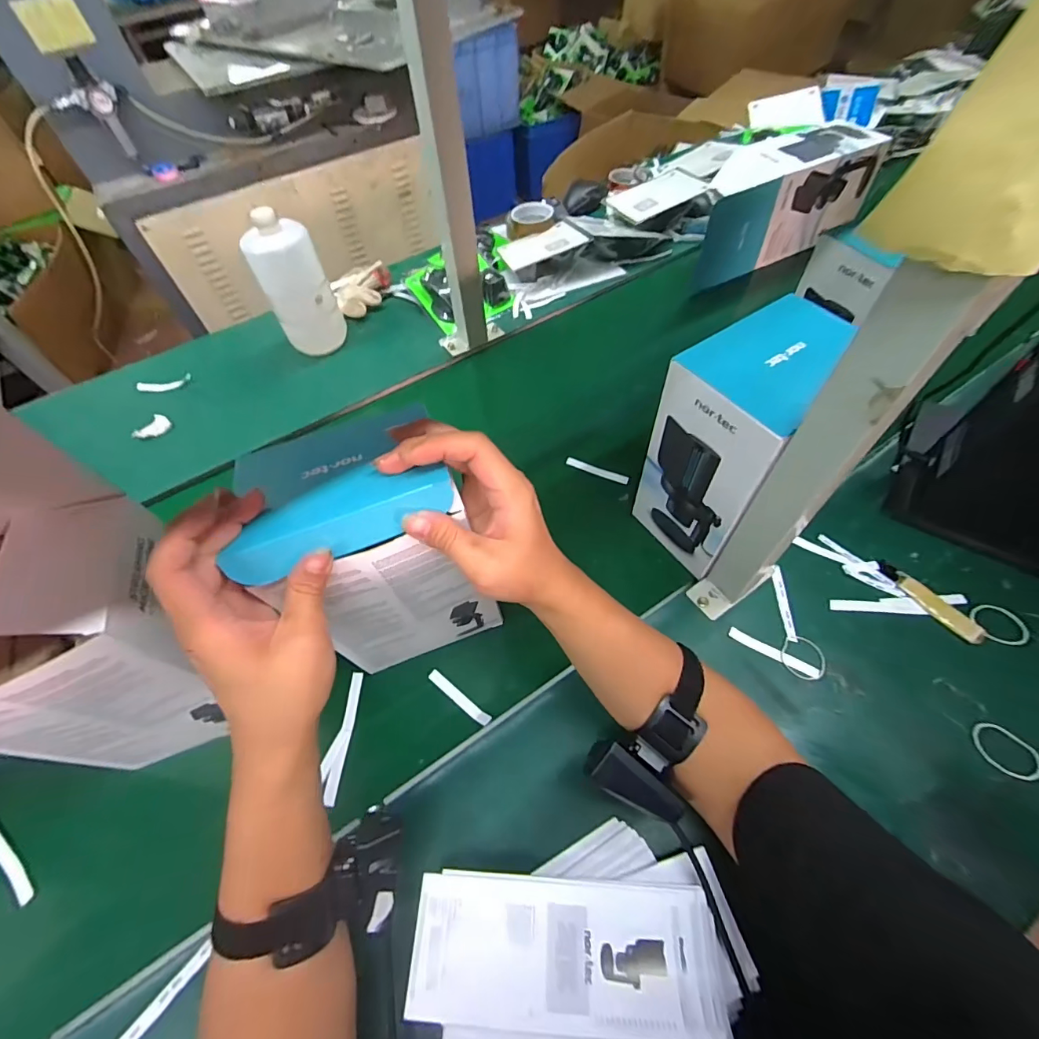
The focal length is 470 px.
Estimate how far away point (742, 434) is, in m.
0.410
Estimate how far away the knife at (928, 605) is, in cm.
49.7
